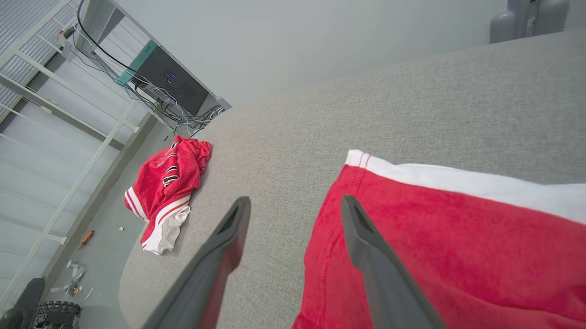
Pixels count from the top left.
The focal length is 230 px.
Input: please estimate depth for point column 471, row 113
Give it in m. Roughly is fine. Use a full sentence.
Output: The z-distance from the camera to point column 471, row 113 is 0.23m.
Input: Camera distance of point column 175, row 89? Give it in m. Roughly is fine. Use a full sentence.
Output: The scene depth at point column 175, row 89 is 1.59m.
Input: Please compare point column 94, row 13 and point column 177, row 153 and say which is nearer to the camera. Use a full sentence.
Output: The nearer to the camera, of point column 94, row 13 and point column 177, row 153, is point column 177, row 153.
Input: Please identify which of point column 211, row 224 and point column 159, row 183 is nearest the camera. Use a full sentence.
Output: Comparing how far point column 211, row 224 and point column 159, row 183 are from the camera, the nearer is point column 211, row 224.
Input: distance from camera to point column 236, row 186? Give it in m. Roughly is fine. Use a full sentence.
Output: The depth of point column 236, row 186 is 0.36m.
